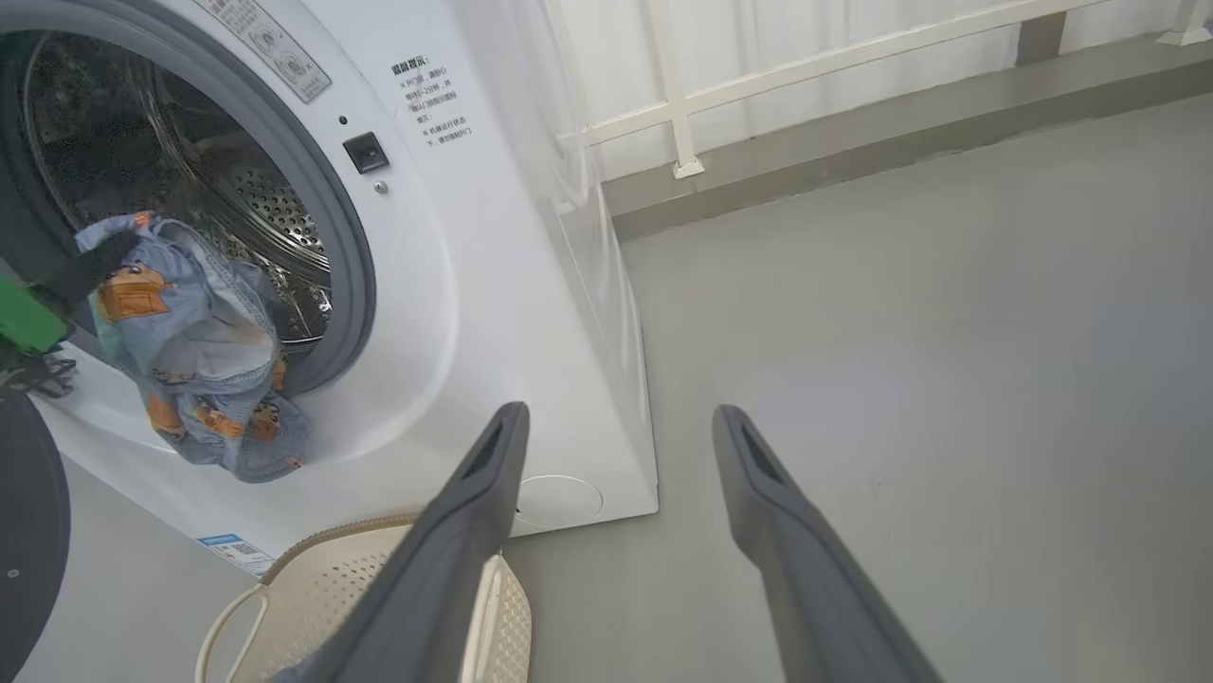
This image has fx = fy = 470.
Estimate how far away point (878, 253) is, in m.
0.77
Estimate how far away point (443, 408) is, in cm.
40.7
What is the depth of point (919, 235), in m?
0.77
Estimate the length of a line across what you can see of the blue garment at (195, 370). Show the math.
Real size ≈ 19.6 cm
Opposite edges: (152, 212), (222, 468)
Size in the image = √((222 - 152)² + (468 - 212)²) = 265 px
